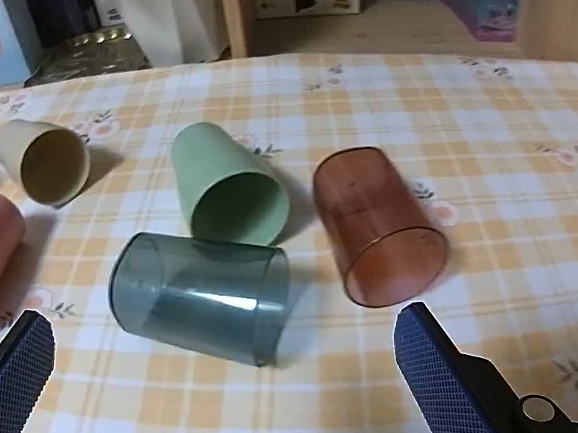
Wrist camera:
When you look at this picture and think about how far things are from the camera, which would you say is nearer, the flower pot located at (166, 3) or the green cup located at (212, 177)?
the green cup
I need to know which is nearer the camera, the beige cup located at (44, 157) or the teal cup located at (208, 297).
the teal cup
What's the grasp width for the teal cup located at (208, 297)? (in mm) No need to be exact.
62 mm
